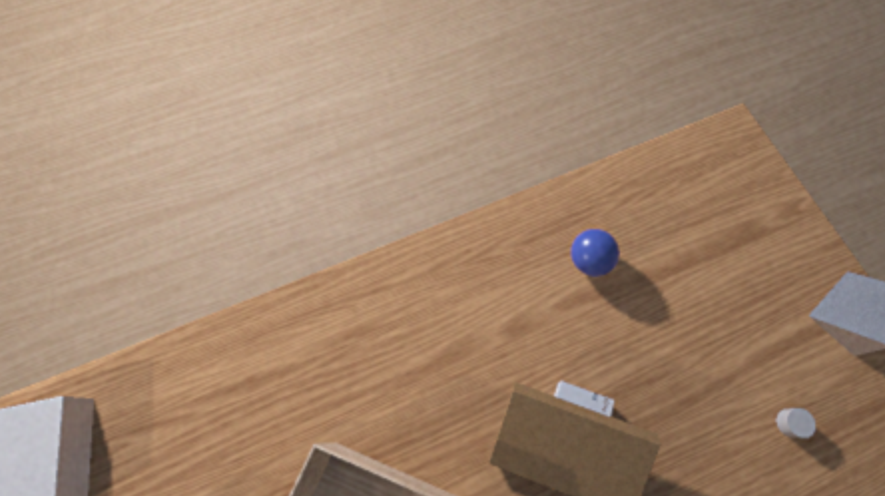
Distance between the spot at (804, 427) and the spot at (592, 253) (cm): 28.6
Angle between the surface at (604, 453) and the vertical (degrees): 60
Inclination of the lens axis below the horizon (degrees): 70
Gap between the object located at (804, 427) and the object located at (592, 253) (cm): 23.7
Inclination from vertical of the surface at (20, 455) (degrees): 90
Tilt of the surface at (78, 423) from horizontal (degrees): 90
